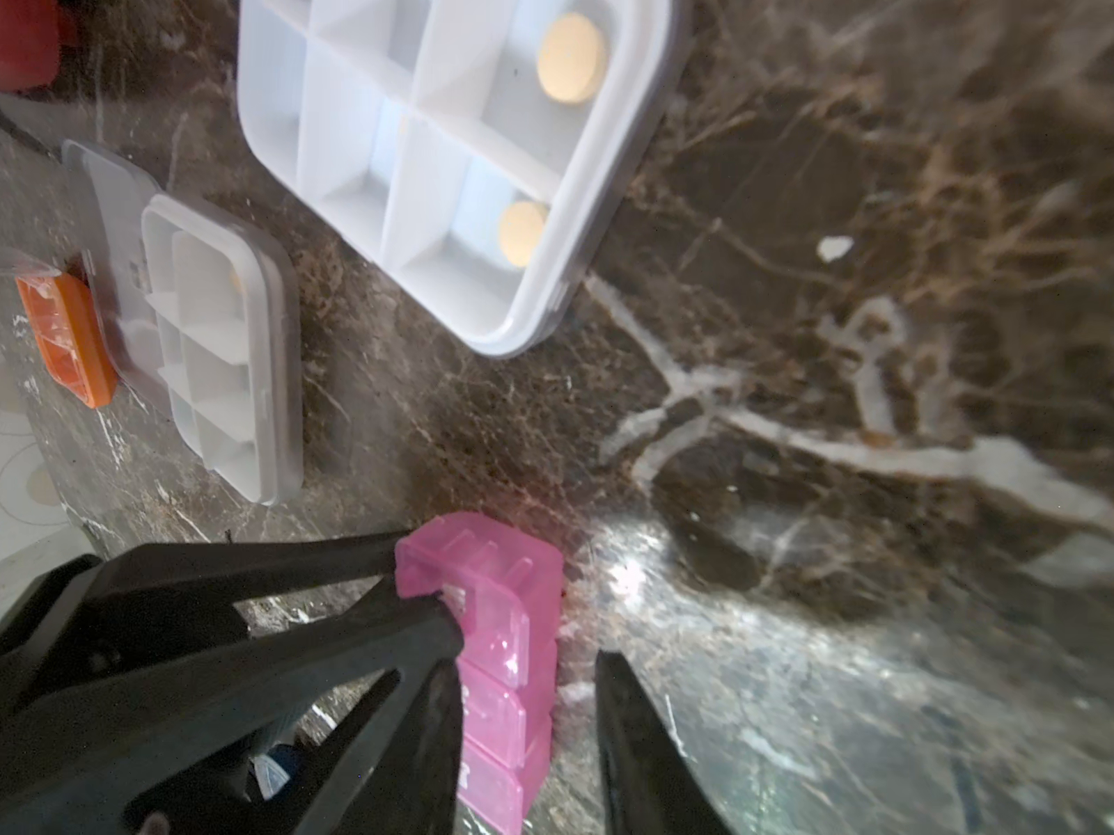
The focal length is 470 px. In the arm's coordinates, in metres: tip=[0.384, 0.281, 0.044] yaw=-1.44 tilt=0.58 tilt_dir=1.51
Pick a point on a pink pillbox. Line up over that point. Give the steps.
Pink pillbox: at (498, 614)
Going straight down, the gripper lands at: (597, 590)
Error right in the image ≈ -0.015 m
Error up in the image ≈ 0.002 m
Image right, in the arm's axes = (cos(yaw), sin(yaw)) = (cos(-1.44), sin(-1.44)) = (0.130, -0.991)
Image up, in the arm's axes = (-sin(yaw), cos(yaw)) = (0.991, 0.130)
Move = error right * image right + error up * image up = -0.015 * (0.130, -0.991) + 0.002 * (0.991, 0.130) = (0.000, 0.015) m
New position = tip + move = (0.384, 0.281) + (0.000, 0.015) = (0.384, 0.296) m
Distance to move = sqrt(0.000^2 + 0.015^2) = 0.015 m
Lined up to begin with (within 0.02 m)? 0.015 < 0.02, so yes
